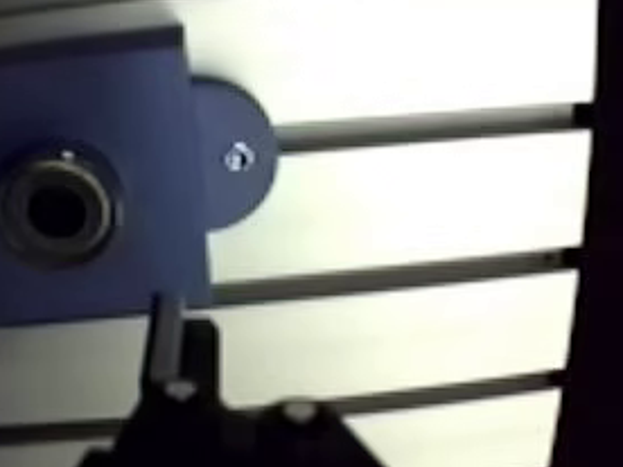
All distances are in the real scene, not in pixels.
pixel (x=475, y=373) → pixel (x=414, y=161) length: 0.08 metres.
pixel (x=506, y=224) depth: 0.27 metres.
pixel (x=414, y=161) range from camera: 0.26 metres.
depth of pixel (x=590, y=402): 1.55 metres.
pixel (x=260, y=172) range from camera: 0.24 metres.
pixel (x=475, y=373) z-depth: 0.30 metres.
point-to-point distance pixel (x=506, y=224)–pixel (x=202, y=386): 0.16 metres.
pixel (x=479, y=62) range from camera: 0.25 metres.
